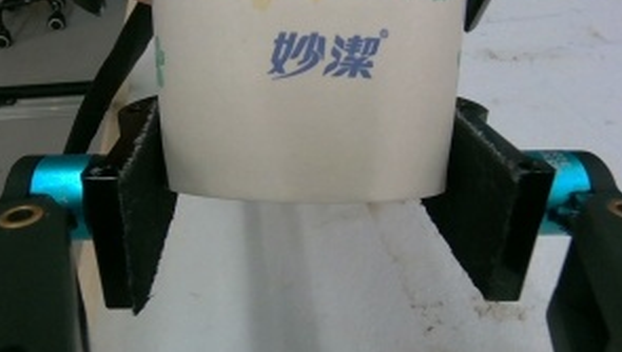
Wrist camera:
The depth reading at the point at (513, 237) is 3 inches.
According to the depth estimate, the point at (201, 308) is 8 inches from the camera.
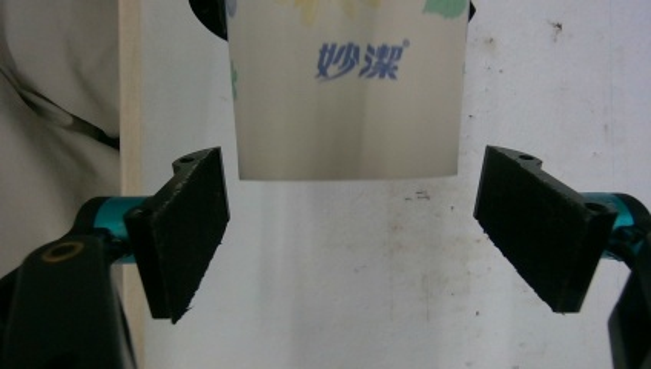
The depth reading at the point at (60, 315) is 2 inches.
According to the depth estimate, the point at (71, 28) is 11 inches from the camera.
